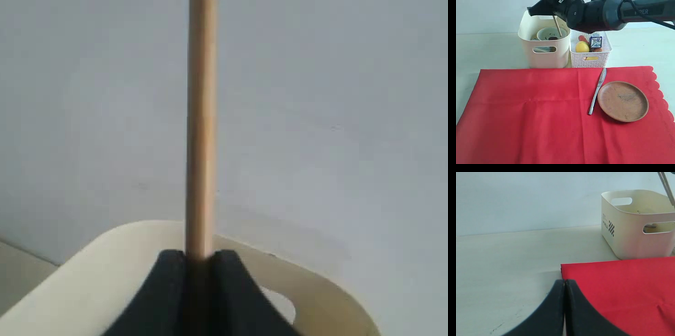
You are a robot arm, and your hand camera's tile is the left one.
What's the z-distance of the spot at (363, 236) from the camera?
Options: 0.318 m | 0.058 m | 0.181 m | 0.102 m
0.318 m
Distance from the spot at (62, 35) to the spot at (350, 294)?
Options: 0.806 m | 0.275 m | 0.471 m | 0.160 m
0.275 m
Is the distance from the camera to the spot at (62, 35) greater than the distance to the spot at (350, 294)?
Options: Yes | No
Yes
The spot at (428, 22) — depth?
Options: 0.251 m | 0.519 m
0.251 m
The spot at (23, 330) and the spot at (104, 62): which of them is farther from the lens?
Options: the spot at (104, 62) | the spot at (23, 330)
the spot at (104, 62)
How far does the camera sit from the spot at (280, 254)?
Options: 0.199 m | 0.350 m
0.350 m
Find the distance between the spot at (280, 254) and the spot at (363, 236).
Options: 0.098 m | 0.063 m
0.063 m
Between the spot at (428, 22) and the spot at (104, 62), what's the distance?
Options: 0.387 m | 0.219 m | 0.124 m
0.219 m
